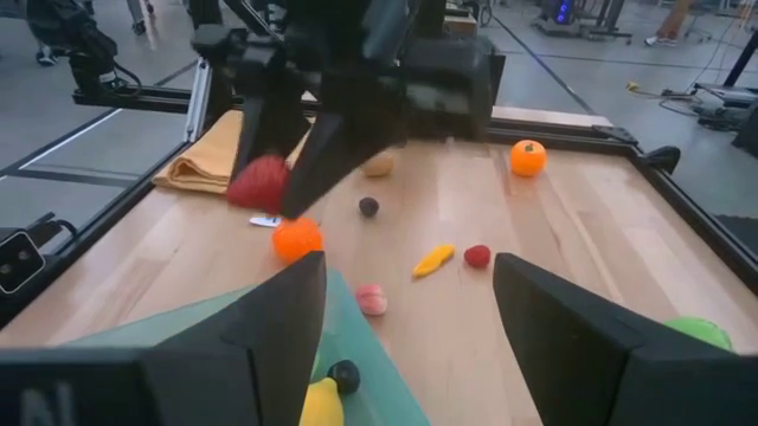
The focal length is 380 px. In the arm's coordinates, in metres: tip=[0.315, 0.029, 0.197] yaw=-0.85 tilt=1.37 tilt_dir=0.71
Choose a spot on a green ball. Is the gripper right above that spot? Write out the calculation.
Green ball: pixel (714, 331)
Spot straight below the gripper: below the image
Error right in the image ≈ 0.273 m
Error up in the image ≈ 0.125 m
Image right, in the arm's axes = (cos(yaw), sin(yaw)) = (cos(-0.85), sin(-0.85)) = (0.660, -0.751)
Image up, in the arm's axes = (-sin(yaw), cos(yaw)) = (0.751, 0.660)
Move = error right × image right + error up × image up = 0.273 × (0.660, -0.751) + 0.125 × (0.751, 0.660) = (0.274, -0.123) m
Goal = tip + move = (0.315, 0.029) + (0.274, -0.123) = (0.589, -0.094) m
Distance to move = √(0.274² + (-0.123)²) = 0.300 m
Lined up (within 0.02 m)? 0.300 ≥ 0.02, so no
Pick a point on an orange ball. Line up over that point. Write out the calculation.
Orange ball: pixel (296, 237)
Spot straight below the gripper: below the image
Error right in the image ≈ -0.085 m
Error up in the image ≈ 0.232 m
Image right, in the arm's axes = (cos(yaw), sin(yaw)) = (cos(-0.85), sin(-0.85)) = (0.660, -0.751)
Image up, in the arm's axes = (-sin(yaw), cos(yaw)) = (0.751, 0.660)
Move = error right × image right + error up × image up = -0.085 × (0.660, -0.751) + 0.232 × (0.751, 0.660) = (0.118, 0.217) m
Goal = tip + move = (0.315, 0.029) + (0.118, 0.217) = (0.433, 0.246) m
Distance to move = √(0.118² + 0.217²) = 0.247 m
Already lined up (within 0.02 m)? 0.247 ≥ 0.02, so no
